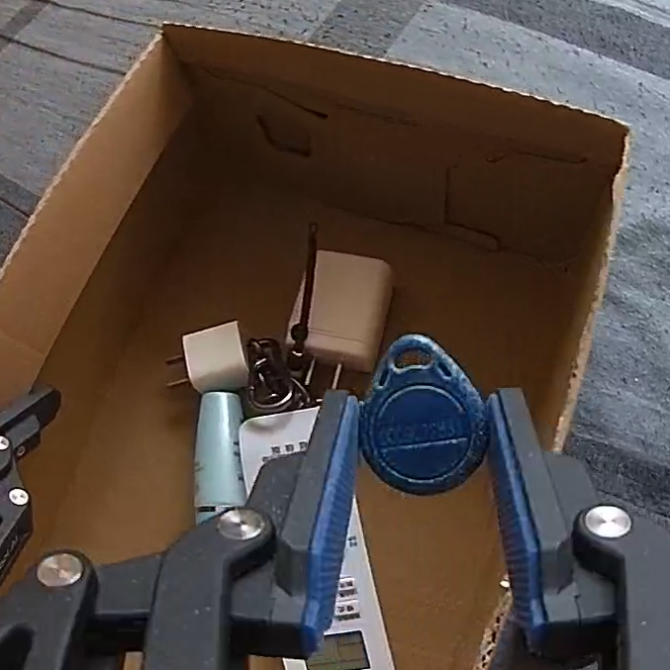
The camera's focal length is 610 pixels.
the small blue key fob at <421, 424> measured width (cm) ... 2.8
range the small blue key fob at <421, 424> to the cardboard box at <173, 223> (cm) ... 24.3
distance from camera to the small blue key fob at <421, 424> (cm) ... 11.9
